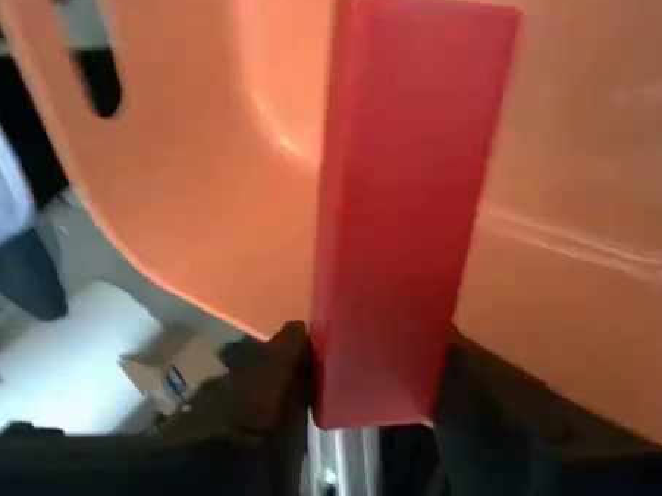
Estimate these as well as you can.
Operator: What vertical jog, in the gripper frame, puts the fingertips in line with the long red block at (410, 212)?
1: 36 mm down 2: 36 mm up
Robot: 2
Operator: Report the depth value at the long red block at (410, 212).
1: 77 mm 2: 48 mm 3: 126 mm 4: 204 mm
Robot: 1
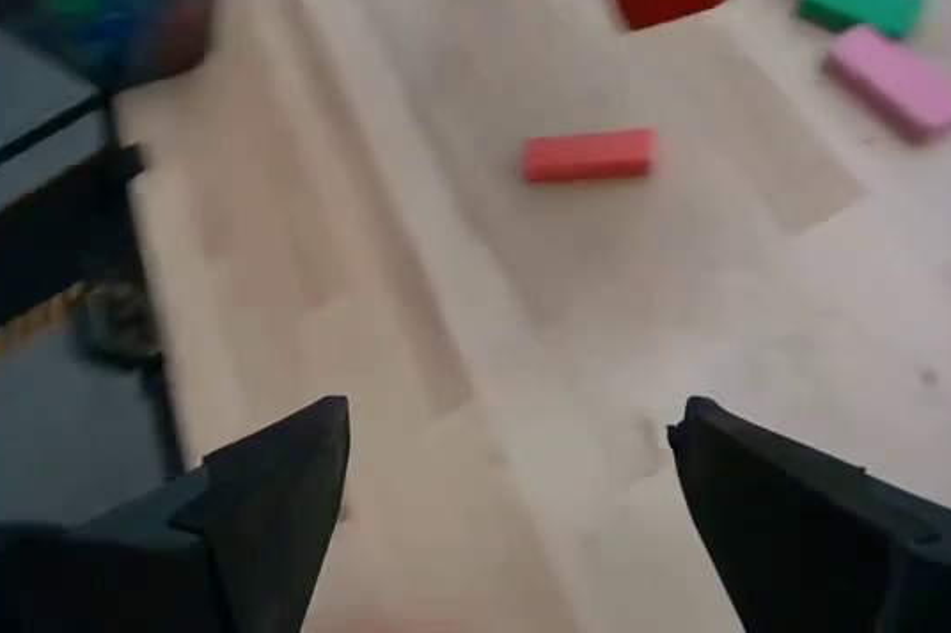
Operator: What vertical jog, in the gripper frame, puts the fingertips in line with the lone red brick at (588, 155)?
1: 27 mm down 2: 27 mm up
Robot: 2
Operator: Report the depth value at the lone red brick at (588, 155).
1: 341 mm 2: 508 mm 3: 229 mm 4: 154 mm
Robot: 1
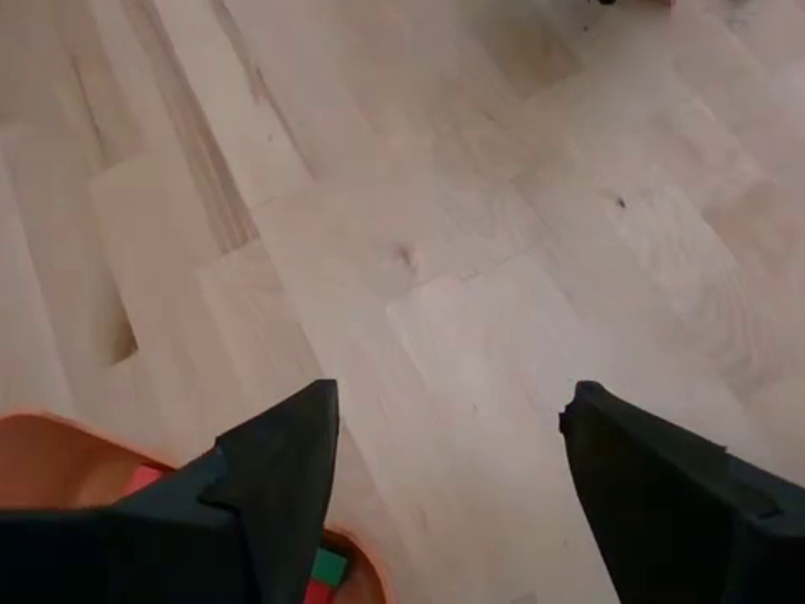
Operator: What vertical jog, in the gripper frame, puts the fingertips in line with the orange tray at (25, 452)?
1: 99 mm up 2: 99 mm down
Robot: 2
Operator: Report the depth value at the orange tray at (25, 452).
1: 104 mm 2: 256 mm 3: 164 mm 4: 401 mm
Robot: 2
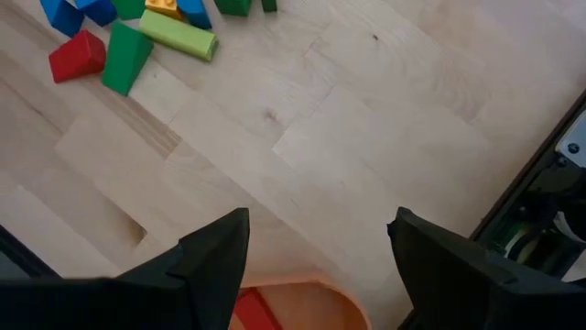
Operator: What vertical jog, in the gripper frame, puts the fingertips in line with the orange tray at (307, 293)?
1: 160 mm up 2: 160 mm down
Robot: 2
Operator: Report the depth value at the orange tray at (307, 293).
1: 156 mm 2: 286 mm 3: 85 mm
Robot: 2
